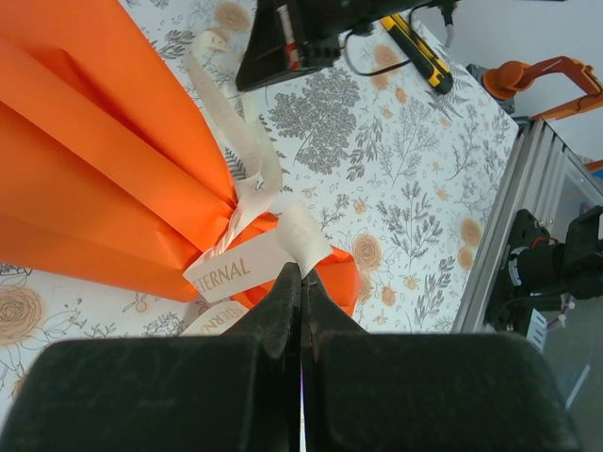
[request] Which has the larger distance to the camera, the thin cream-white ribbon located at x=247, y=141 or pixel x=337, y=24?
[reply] thin cream-white ribbon located at x=247, y=141
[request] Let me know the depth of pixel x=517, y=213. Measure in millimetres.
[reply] 557
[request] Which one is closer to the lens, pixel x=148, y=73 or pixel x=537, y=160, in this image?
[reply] pixel x=148, y=73
